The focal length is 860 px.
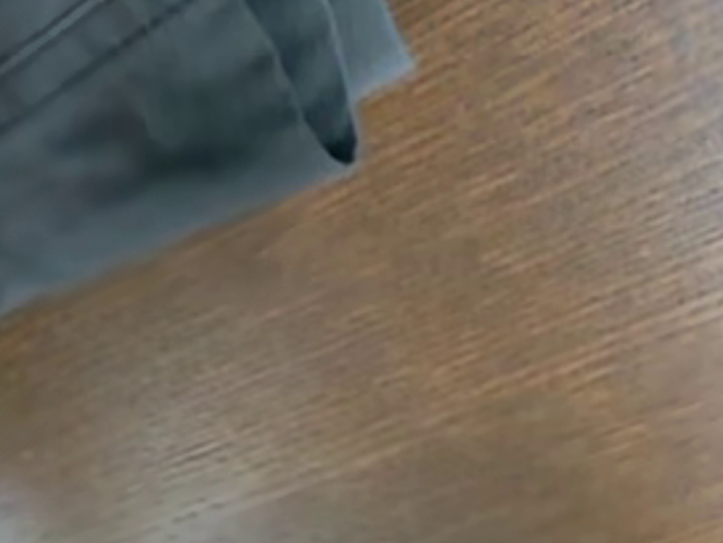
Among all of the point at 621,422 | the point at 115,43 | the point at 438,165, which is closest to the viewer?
the point at 115,43

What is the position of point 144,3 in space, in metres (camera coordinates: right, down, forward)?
(-0.035, -0.042, 0.134)

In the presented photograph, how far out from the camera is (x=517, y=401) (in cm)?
18.5

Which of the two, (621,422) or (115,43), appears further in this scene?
(621,422)

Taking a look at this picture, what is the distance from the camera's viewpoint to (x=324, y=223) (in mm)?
172

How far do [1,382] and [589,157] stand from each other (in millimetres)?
140

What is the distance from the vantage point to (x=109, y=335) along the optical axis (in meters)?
0.188

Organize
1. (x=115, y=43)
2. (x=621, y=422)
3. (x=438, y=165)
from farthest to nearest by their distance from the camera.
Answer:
(x=621, y=422), (x=438, y=165), (x=115, y=43)

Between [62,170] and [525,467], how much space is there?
0.117 m

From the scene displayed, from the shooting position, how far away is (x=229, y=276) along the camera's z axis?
0.179 m

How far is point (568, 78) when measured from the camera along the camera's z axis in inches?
6.09

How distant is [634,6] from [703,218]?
0.138ft

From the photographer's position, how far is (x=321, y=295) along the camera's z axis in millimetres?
179

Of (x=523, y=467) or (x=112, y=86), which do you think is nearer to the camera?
(x=112, y=86)

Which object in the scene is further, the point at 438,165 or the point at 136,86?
the point at 438,165

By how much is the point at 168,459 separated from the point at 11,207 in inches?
3.02

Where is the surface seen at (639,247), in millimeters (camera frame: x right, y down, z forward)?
(53, -5, 167)

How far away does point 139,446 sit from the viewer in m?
0.201

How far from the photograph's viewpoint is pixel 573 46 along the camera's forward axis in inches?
5.99

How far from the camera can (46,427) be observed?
202mm

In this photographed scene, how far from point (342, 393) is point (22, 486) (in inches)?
3.48

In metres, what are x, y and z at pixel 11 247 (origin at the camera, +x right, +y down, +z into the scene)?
(-0.066, -0.004, 0.157)

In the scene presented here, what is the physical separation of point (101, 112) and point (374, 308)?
68 millimetres
